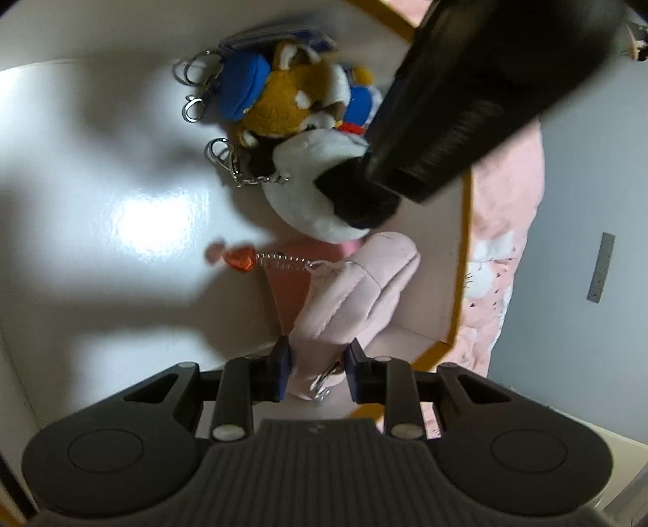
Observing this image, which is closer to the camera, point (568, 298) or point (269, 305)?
point (269, 305)

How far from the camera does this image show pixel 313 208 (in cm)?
16.9

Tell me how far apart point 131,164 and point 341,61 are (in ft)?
0.450

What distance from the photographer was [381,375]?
3.71 inches

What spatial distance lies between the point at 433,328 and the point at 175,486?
240 mm

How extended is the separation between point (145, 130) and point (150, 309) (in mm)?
110

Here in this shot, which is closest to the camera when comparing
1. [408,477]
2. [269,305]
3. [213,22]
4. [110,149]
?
[408,477]

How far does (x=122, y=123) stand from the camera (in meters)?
0.128

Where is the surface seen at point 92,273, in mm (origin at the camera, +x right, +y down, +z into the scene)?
(-131, 2, 138)

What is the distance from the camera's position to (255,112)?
151mm

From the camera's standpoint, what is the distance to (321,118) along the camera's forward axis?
160 millimetres

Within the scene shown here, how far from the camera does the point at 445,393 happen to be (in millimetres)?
73

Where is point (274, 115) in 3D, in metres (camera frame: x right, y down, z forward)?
(-0.025, -0.087, 0.152)

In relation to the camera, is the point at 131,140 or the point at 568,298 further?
the point at 568,298

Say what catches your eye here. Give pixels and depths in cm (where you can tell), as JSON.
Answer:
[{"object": "pink padded pouch", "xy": [352, 295], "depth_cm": 14.5}, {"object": "chain", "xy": [284, 261]}]

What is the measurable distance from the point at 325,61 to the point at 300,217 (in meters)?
0.096

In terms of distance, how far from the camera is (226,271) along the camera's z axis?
20.1 centimetres

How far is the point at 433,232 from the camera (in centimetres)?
22.9
